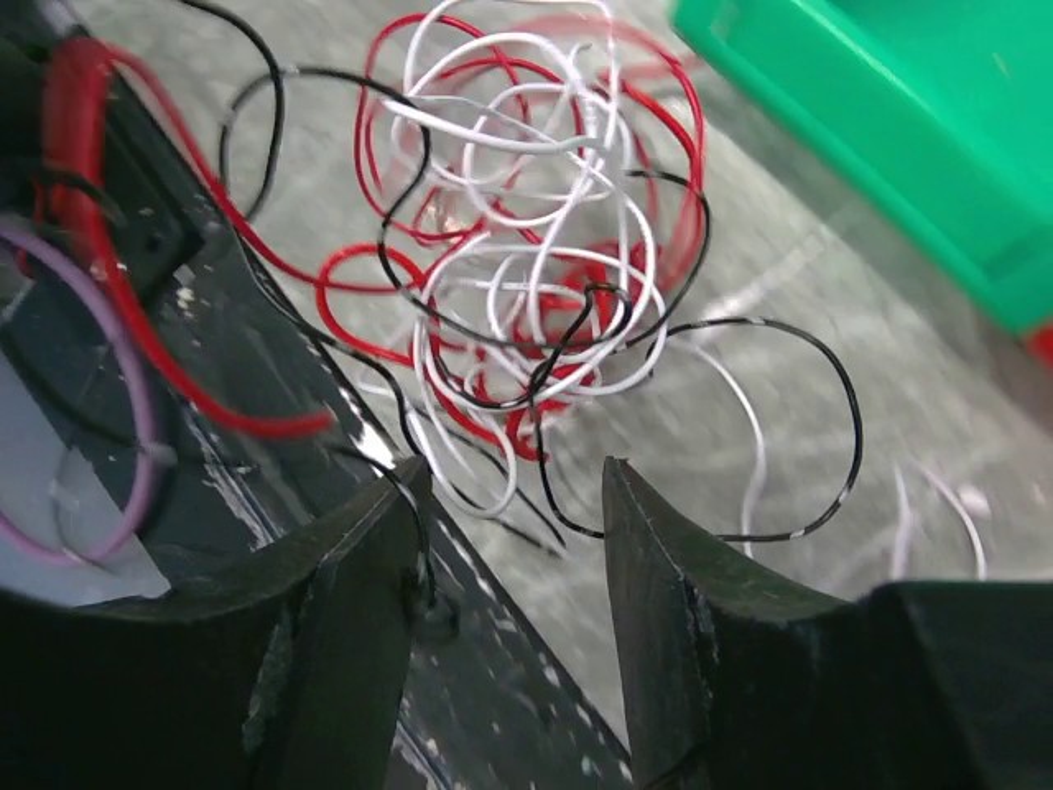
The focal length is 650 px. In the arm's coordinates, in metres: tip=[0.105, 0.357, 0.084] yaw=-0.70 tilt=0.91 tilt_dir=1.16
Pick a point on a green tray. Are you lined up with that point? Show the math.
Green tray: at (923, 97)
Where the gripper would land if it went straight down: (595, 445)
Error right in the picture ~ 0.087 m
Error up in the picture ~ 0.083 m
Picture right, in the arm's axes = (cos(yaw), sin(yaw)) = (cos(-0.70), sin(-0.70)) = (0.765, -0.644)
Picture up, in the arm's axes = (-sin(yaw), cos(yaw)) = (0.644, 0.765)
Move = error right * picture right + error up * picture up = 0.087 * (0.765, -0.644) + 0.083 * (0.644, 0.765) = (0.120, 0.007) m
New position = tip + move = (0.105, 0.357) + (0.120, 0.007) = (0.225, 0.364) m
Length of the move = sqrt(0.120**2 + 0.007**2) = 0.120 m
Lined up (within 0.02 m)? 0.120 >= 0.02, so no
